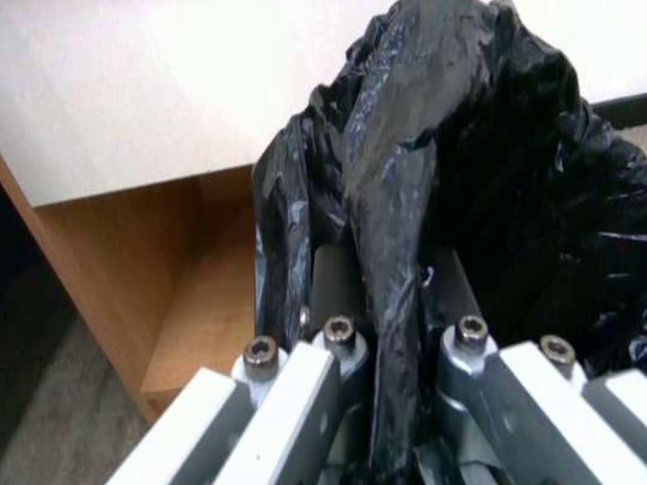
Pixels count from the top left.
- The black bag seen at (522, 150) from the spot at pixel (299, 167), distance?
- 9.4cm.
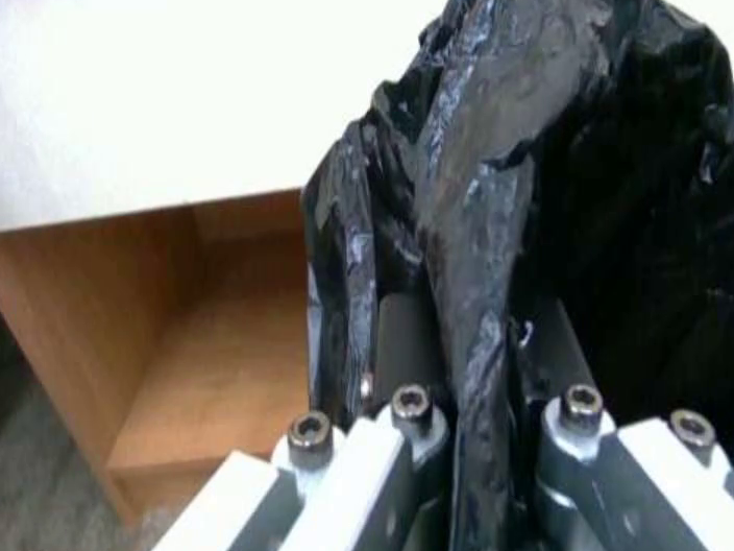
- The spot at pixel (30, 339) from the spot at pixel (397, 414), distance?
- 45.0cm.
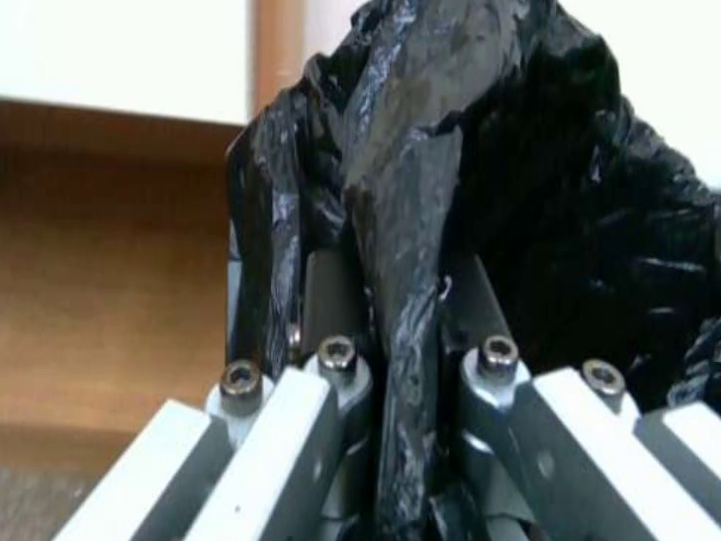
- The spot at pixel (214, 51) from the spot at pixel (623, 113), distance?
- 17.6cm.
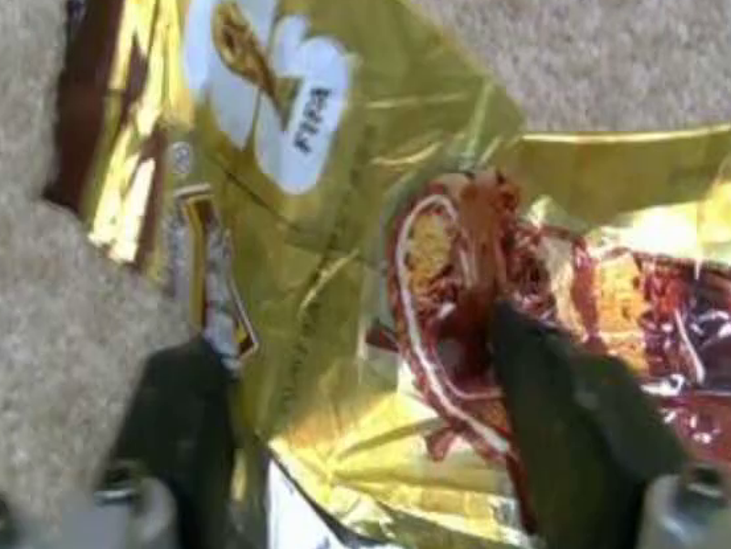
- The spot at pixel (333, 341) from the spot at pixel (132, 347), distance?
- 4.2cm.
